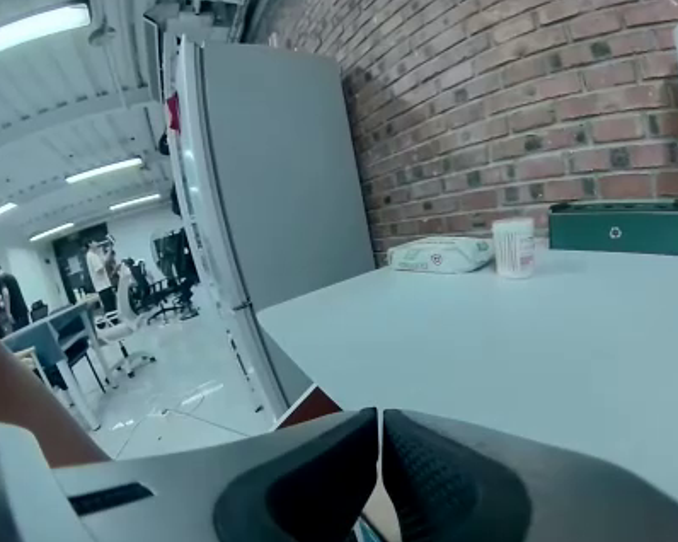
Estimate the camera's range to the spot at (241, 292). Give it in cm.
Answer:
I'd say 78.1 cm.
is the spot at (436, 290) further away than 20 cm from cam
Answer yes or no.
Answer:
Yes.
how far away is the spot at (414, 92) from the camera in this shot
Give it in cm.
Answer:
Its depth is about 72.5 cm.
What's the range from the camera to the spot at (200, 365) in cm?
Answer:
It's roughly 223.0 cm from the lens.
